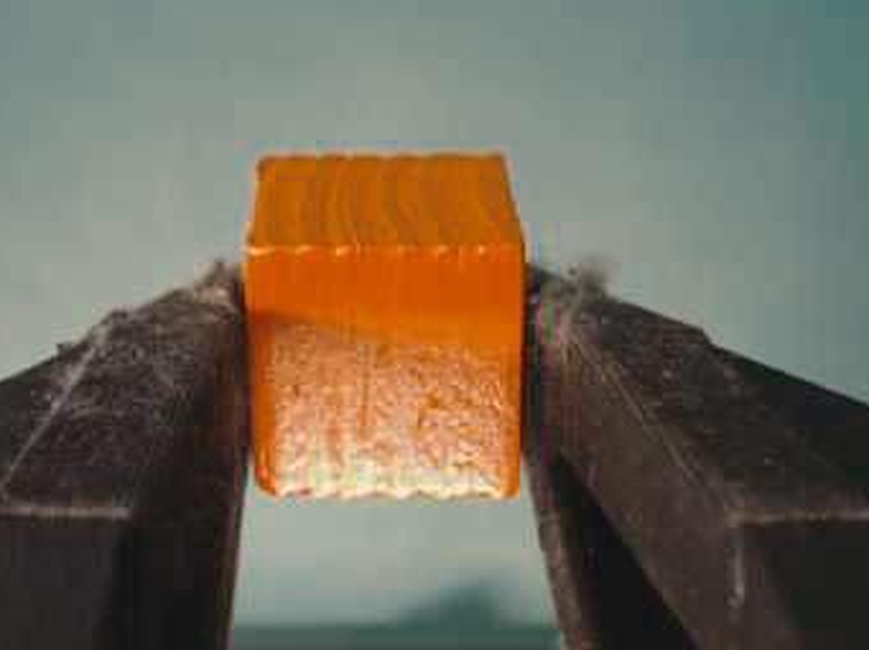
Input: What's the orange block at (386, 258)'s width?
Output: About 23 mm.
